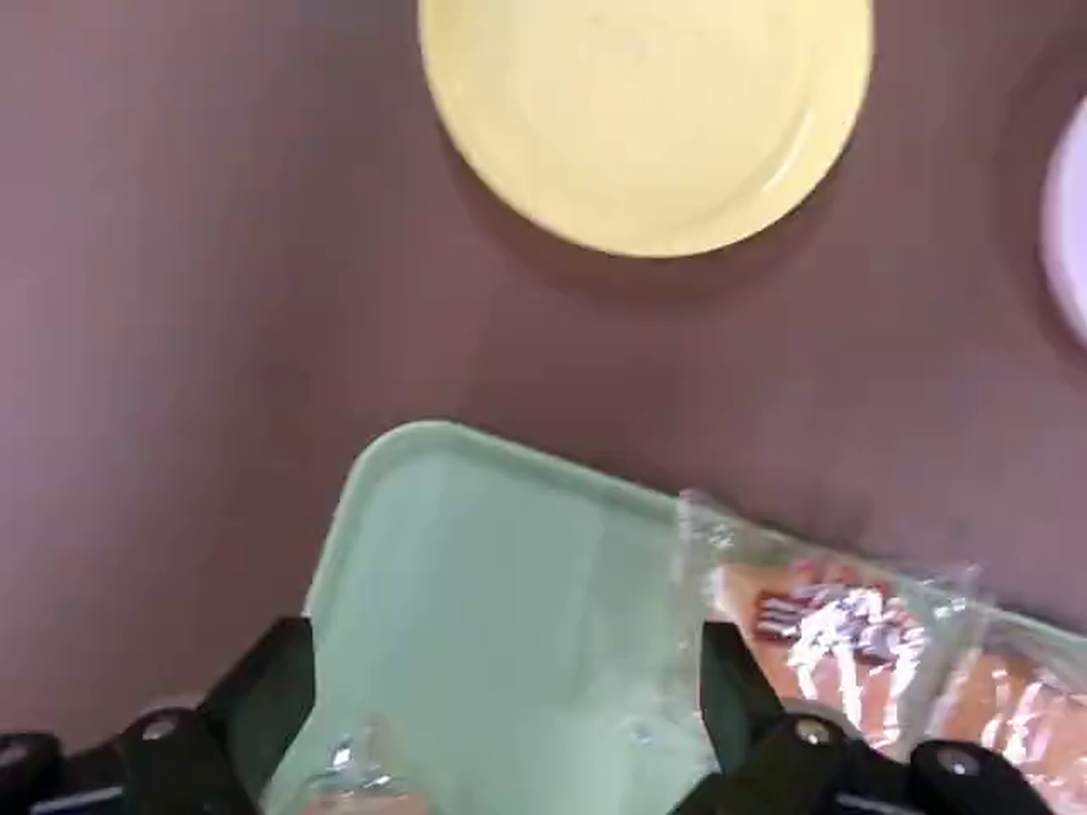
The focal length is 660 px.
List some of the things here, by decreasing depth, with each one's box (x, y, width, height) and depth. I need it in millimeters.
plastic wrapped bread: [929, 621, 158, 194]; 283 mm
green tray: [265, 421, 443, 394]; 282 mm
yellow plate: [420, 0, 453, 256]; 279 mm
plastic wrapped bread: [679, 492, 298, 265]; 260 mm

